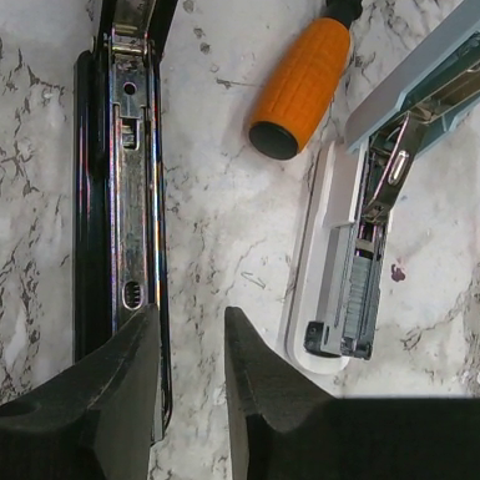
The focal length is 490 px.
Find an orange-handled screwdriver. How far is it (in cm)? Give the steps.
Location: (297, 97)
Endpoints: (297, 40), (344, 67)
Apparent size = √((344 - 297)² + (67 - 40)²) = 54 px
True size ≈ 2.3 cm
Depth = focal length · true size / apparent size = 490 · 2.3 / 54 = 20.9 cm
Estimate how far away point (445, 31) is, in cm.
16.2
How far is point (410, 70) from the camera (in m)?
0.175
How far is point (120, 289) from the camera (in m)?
0.165
